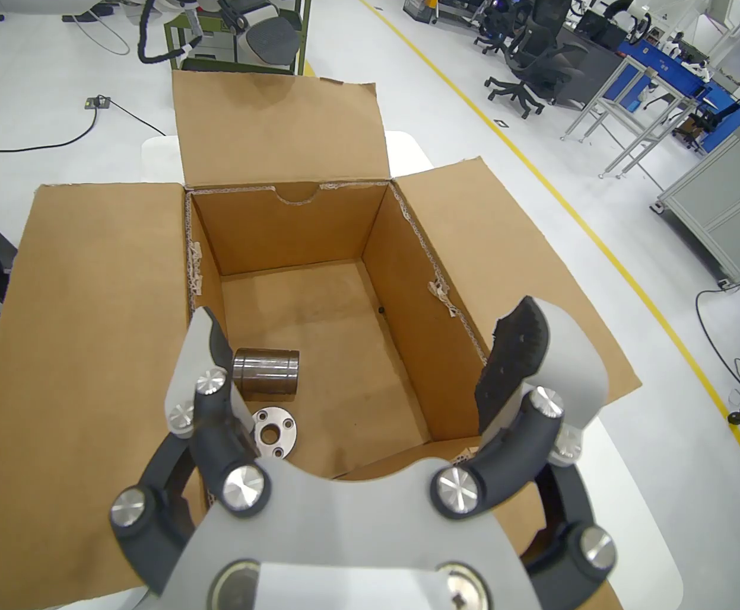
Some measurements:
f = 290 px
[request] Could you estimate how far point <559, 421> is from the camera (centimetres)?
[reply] ~6.8 centimetres
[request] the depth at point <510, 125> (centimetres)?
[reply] ~252.5 centimetres
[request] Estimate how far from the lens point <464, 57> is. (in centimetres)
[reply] ~321.5 centimetres
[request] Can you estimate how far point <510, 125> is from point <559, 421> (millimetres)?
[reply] ~3211 millimetres
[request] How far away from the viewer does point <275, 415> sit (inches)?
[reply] ~12.2 inches
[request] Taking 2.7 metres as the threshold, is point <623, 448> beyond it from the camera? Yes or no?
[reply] no
